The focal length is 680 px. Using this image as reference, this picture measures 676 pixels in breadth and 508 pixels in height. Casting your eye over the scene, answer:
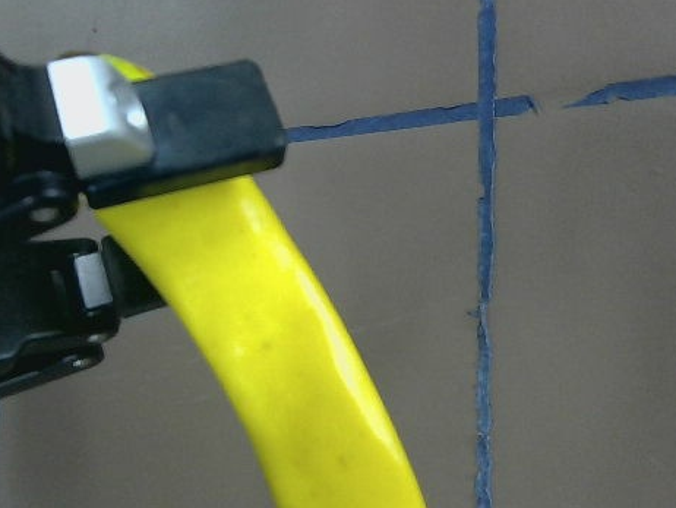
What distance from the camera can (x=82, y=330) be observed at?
8.16 inches

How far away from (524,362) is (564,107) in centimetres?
13.0

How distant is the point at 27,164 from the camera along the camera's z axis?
0.135 metres

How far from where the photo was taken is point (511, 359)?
34.9 centimetres

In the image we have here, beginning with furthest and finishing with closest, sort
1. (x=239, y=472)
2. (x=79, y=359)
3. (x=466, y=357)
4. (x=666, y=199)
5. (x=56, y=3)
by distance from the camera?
(x=56, y=3) → (x=239, y=472) → (x=466, y=357) → (x=666, y=199) → (x=79, y=359)

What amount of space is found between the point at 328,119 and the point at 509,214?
0.420ft

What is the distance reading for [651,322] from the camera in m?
0.321

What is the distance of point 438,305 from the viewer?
0.369 metres

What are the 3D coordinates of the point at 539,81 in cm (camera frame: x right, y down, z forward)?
(10.5, -9.0, 35.5)

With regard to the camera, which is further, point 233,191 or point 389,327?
point 389,327

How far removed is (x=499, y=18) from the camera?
369 mm

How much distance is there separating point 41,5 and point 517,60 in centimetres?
42.5

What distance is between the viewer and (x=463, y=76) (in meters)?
0.376

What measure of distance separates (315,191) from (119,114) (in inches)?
10.84

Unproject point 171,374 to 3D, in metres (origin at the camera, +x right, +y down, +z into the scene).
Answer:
(-0.112, 0.081, 0.454)

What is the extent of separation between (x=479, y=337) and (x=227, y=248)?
22.8 centimetres

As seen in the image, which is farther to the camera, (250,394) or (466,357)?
(466,357)

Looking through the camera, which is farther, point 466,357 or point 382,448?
point 466,357

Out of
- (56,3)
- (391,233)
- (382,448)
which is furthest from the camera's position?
(56,3)

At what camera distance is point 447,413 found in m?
0.361

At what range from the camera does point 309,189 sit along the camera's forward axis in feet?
1.364

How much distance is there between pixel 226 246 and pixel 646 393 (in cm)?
24.2

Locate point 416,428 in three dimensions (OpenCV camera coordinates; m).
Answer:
(0.042, 0.093, 0.368)
